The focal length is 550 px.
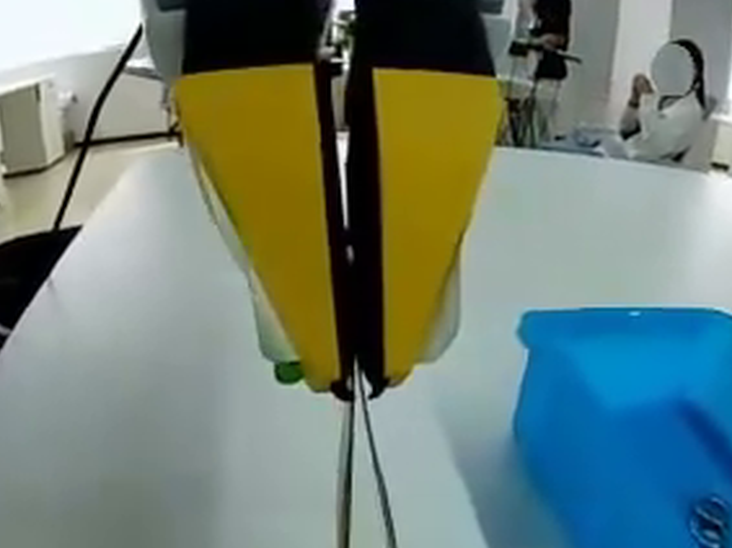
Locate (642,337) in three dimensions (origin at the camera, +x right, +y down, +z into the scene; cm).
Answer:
(11.9, 2.4, 21.3)

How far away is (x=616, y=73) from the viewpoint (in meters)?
3.90

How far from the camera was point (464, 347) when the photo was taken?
27.5cm

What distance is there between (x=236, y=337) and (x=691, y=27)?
432.4 cm

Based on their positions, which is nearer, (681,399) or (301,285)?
(301,285)

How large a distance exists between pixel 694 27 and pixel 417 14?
439.6 cm

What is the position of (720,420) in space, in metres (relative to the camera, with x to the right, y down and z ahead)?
(0.168, 0.063, 0.212)

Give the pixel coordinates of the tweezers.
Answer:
(345, 507)

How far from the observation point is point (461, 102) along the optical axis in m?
0.08

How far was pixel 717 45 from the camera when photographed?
10.957 feet

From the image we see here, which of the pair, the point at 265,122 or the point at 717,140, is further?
the point at 717,140

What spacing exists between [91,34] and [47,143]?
954 millimetres

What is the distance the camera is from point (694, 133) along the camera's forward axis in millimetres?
1885

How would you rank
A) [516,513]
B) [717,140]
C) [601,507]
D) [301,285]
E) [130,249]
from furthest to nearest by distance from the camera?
[717,140] → [130,249] → [516,513] → [601,507] → [301,285]

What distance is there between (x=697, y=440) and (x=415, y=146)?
0.21 meters

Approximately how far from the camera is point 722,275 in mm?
397

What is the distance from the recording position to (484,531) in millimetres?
169

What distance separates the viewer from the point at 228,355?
0.853 ft
